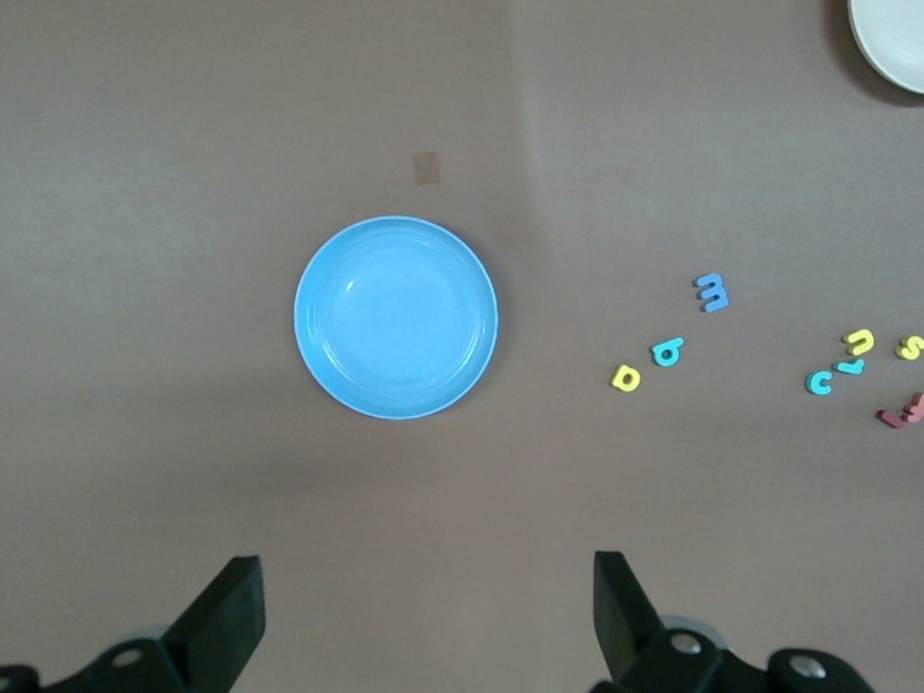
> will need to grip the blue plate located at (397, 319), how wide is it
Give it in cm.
19.9cm
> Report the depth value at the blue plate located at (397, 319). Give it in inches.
22.2in
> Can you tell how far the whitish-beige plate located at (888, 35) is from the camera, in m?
0.521m
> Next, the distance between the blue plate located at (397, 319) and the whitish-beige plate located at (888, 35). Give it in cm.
53.5cm
